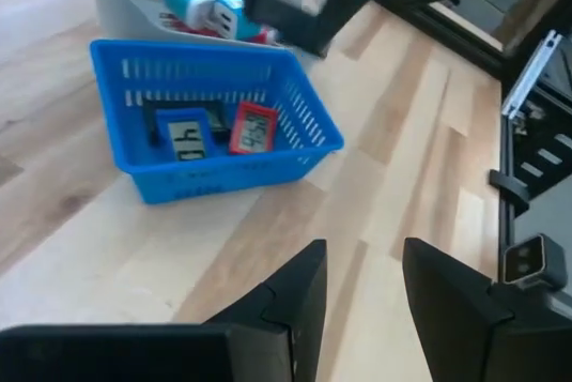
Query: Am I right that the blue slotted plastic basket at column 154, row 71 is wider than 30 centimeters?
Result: nope
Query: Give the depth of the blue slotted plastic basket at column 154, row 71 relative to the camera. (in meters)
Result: 0.260 meters
